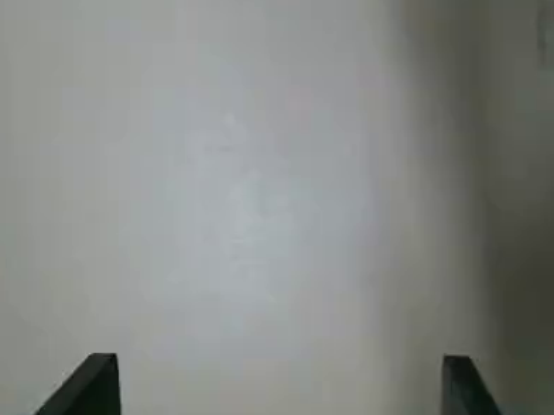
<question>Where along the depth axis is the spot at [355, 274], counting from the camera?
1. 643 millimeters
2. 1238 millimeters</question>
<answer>1</answer>
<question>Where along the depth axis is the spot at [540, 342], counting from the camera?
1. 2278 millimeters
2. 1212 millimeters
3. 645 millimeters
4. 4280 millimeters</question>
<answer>3</answer>
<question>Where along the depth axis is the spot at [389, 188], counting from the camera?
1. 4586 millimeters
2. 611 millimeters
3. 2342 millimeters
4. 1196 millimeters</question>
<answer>2</answer>
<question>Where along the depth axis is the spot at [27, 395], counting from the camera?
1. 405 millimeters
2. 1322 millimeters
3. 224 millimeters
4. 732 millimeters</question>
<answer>4</answer>
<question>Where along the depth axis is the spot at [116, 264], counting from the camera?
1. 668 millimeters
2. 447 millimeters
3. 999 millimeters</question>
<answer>1</answer>
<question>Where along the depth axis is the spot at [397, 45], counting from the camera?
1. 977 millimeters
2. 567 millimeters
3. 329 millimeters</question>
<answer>2</answer>
